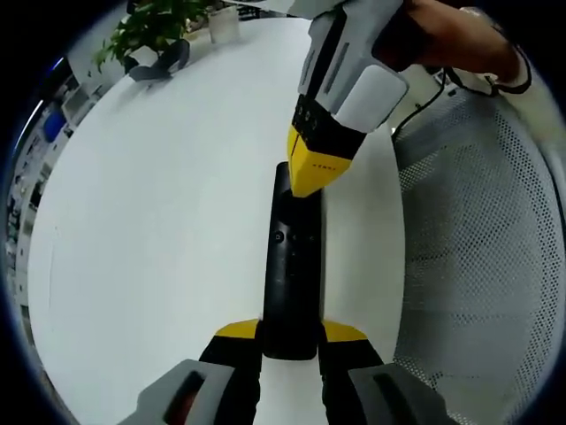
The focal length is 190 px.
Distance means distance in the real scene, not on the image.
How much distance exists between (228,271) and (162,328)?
8.6 centimetres

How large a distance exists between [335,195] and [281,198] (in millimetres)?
48

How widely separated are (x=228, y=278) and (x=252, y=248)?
3.0 cm

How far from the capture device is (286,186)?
146 mm

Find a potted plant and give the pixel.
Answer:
(151, 27)

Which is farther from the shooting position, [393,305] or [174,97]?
[174,97]

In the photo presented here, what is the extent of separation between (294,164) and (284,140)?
0.092 m

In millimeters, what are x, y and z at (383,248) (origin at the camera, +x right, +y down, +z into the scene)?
(76, 18, 143)

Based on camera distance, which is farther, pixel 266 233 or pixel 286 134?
pixel 286 134

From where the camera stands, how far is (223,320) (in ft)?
0.403

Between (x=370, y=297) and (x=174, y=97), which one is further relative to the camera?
(x=174, y=97)

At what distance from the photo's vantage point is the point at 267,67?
243mm

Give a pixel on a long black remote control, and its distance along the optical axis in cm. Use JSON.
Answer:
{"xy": [292, 265], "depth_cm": 12.6}

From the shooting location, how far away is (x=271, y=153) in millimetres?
171

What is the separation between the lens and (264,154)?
171 millimetres

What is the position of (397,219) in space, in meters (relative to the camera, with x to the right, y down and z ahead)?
(0.096, -0.007, 0.152)

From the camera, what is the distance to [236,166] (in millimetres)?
166

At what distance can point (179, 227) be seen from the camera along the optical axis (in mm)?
145

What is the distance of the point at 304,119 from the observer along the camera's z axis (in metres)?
0.090

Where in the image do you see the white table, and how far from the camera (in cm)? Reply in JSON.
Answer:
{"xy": [159, 220], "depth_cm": 14.7}
